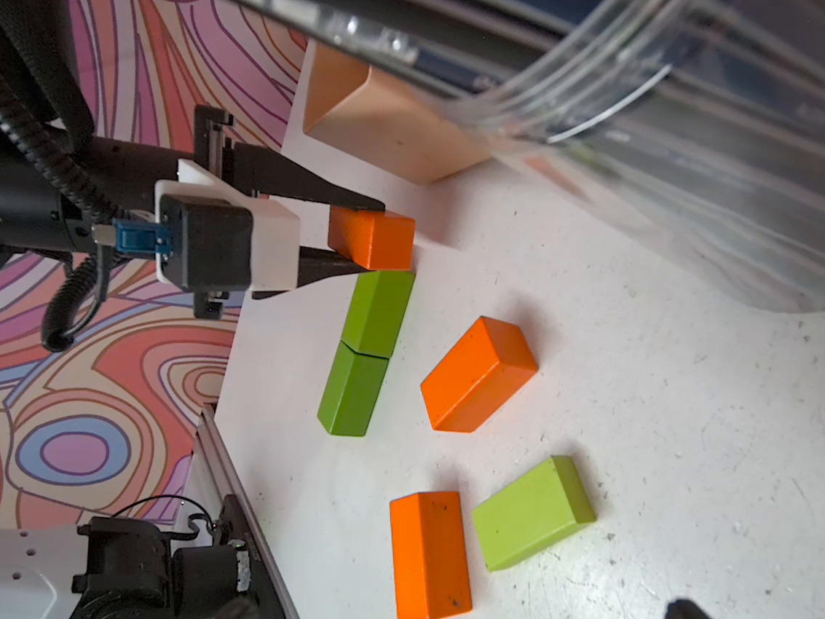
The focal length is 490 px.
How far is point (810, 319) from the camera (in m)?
0.168
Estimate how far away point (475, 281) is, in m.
0.305
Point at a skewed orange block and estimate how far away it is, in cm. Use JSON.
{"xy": [374, 237], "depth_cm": 28.5}
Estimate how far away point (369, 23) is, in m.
0.066
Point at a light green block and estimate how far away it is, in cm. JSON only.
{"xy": [539, 510], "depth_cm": 22.3}
